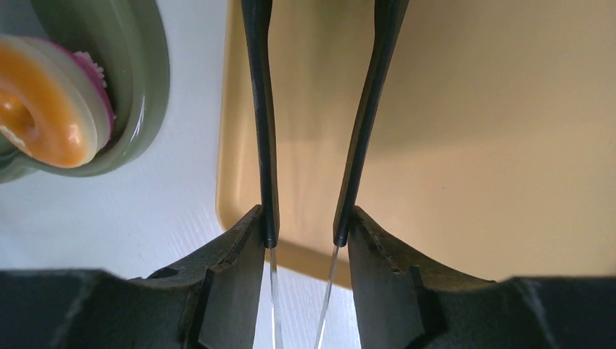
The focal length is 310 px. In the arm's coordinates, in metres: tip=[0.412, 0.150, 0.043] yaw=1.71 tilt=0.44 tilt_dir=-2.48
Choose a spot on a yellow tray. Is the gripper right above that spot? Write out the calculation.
Yellow tray: pixel (488, 179)
Spot straight below the gripper: (320, 177)
Gap right in the picture ~ 0.085 m
Gap up in the picture ~ 0.010 m
Picture right, in the arm's axes = (cos(yaw), sin(yaw)) = (cos(1.71), sin(1.71)) = (-0.139, 0.990)
Picture up, in the arm's axes = (-sin(yaw), cos(yaw)) = (-0.990, -0.139)
Move = gap right * picture right + gap up * picture up = 0.085 * (-0.139, 0.990) + 0.010 * (-0.990, -0.139) = (-0.022, 0.083) m
Target = tip + move = (0.412, 0.150) + (-0.022, 0.083) = (0.390, 0.233) m
Length of the move = sqrt((-0.022)**2 + 0.083**2) = 0.086 m
Lined up (within 0.02 m)? 0.086 >= 0.02, so no
